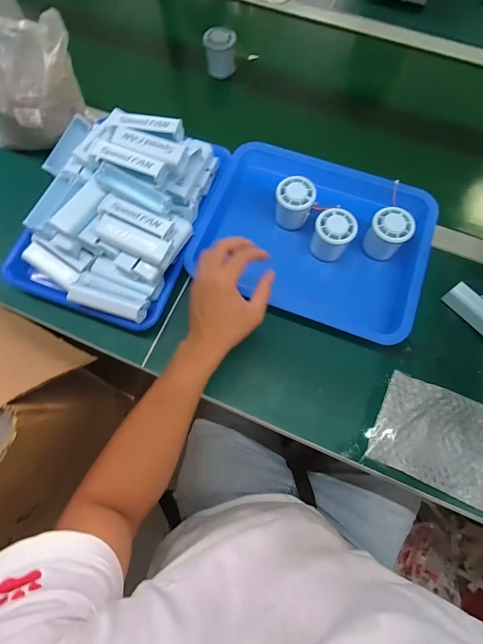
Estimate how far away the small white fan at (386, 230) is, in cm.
49.1
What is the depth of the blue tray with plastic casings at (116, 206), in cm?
48.7
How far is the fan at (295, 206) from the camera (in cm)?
50.4
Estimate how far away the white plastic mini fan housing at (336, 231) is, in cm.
49.0
